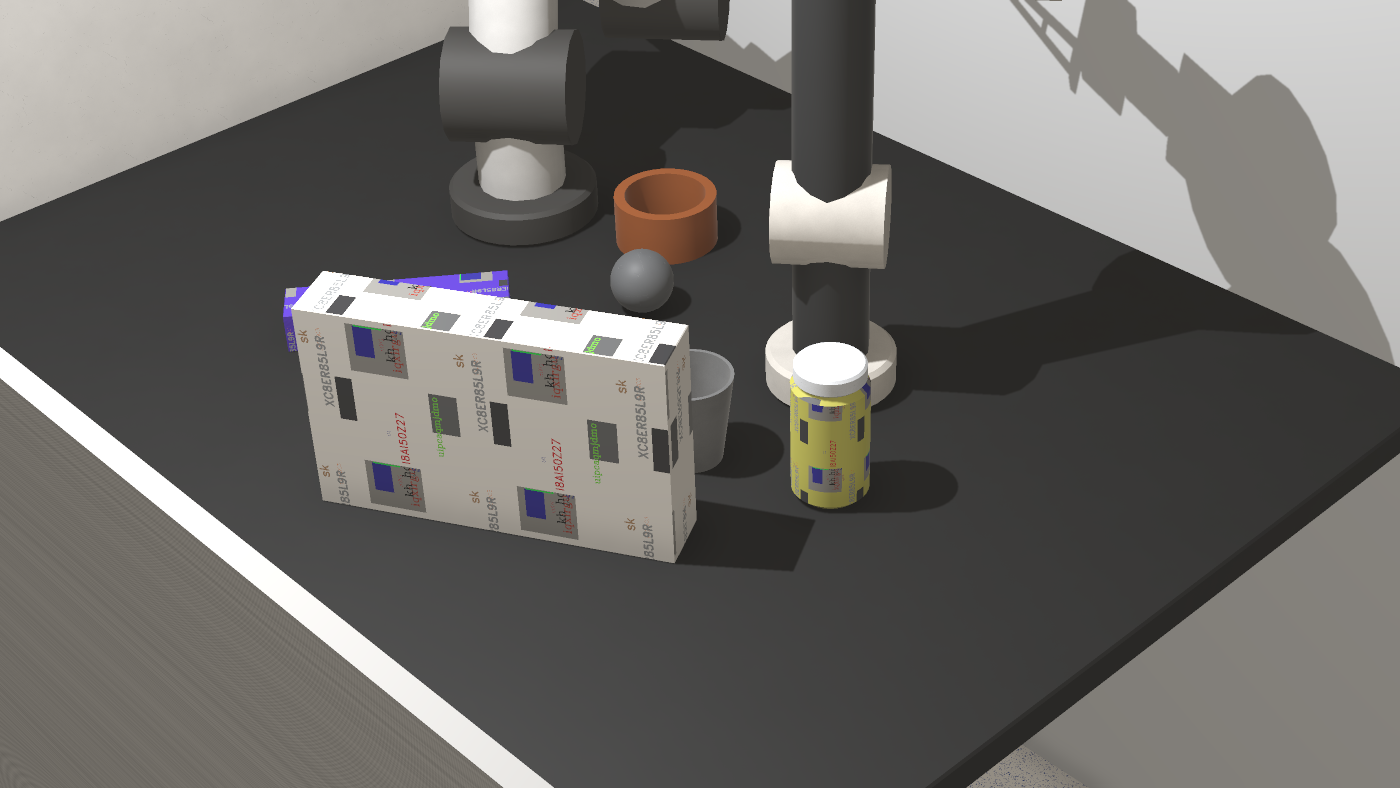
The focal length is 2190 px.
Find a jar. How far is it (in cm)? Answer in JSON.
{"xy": [830, 425], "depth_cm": 166.7}
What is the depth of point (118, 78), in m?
2.158
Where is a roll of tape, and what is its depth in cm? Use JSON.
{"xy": [667, 214], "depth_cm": 200.7}
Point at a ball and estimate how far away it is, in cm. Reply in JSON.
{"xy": [642, 280], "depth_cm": 192.4}
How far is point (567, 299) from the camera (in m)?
1.983
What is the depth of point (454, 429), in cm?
166.3
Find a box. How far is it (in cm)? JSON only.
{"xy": [500, 413], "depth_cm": 164.0}
